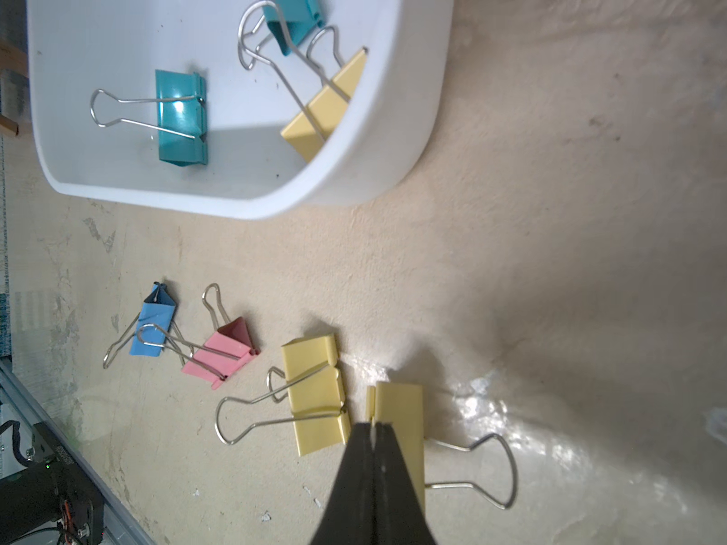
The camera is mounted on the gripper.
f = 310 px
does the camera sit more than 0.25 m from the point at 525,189 No.
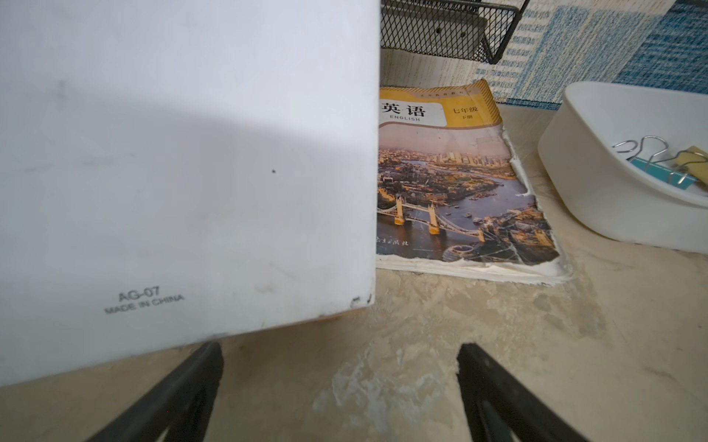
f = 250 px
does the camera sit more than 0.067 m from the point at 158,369 Yes.
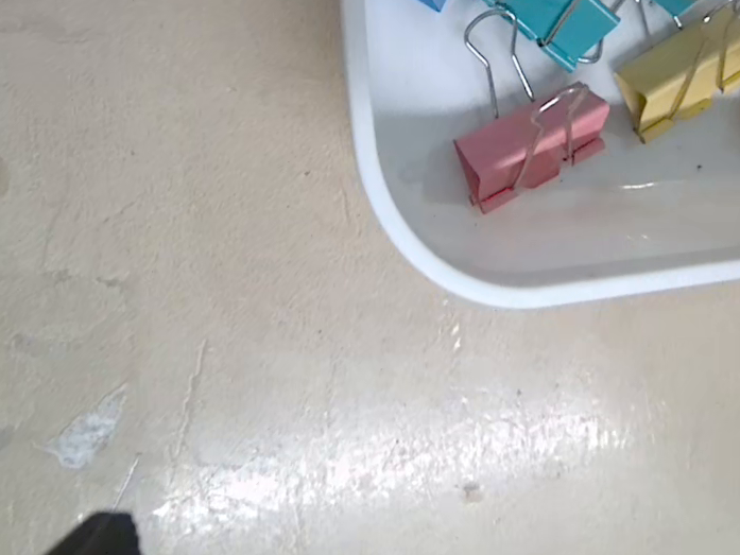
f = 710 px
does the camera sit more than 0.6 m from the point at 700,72 No.
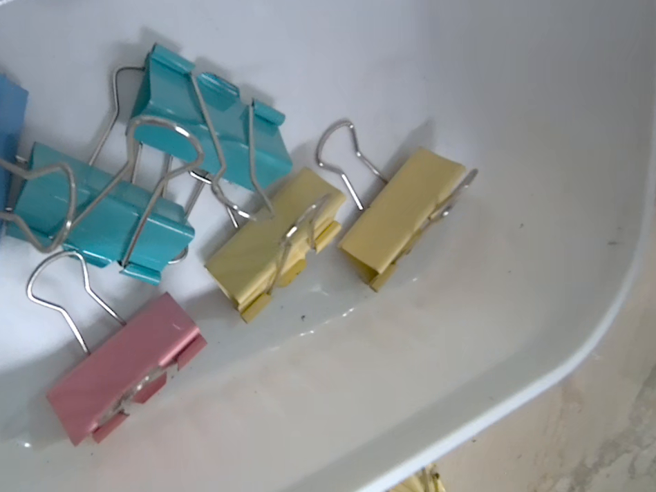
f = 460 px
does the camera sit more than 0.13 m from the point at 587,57 Yes.
